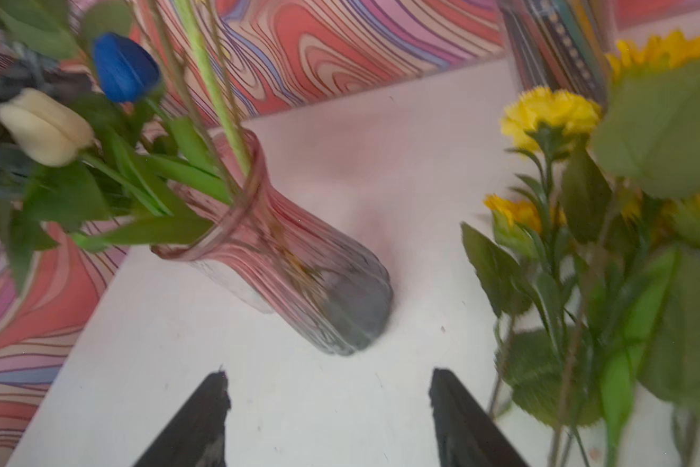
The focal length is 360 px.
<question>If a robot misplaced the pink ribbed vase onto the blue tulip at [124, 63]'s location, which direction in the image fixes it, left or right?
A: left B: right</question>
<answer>B</answer>
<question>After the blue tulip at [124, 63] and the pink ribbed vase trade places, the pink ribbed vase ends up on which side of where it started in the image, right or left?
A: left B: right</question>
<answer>A</answer>
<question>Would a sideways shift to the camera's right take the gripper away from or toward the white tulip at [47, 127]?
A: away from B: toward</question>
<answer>A</answer>
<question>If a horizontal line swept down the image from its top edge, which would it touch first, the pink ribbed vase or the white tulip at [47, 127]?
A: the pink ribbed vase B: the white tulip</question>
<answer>B</answer>
